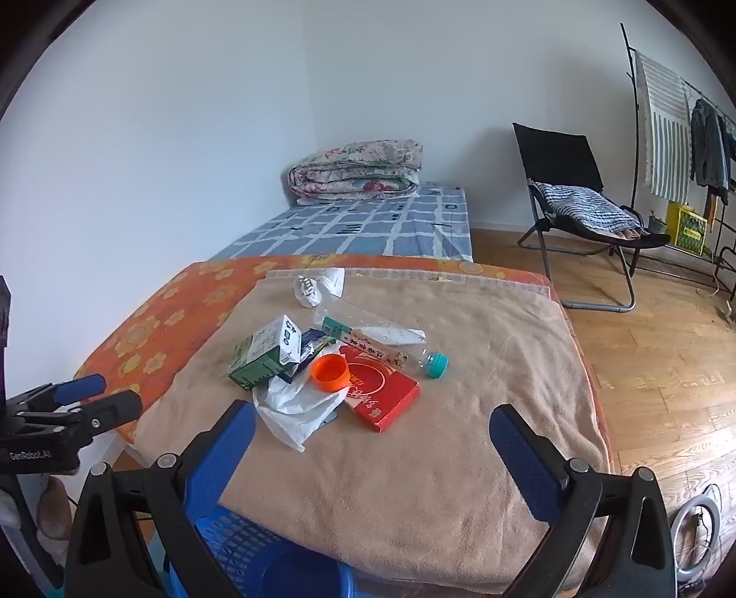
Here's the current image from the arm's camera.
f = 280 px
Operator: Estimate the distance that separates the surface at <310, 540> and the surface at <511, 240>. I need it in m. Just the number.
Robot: 1.79
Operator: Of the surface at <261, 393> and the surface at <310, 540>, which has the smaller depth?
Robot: surface at <310, 540>
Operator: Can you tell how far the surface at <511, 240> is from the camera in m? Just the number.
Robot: 1.57
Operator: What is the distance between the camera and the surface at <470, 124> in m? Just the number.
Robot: 1.39
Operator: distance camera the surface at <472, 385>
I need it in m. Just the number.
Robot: 0.35
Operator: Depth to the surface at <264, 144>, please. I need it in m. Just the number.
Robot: 1.22
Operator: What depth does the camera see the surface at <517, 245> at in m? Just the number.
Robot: 1.50
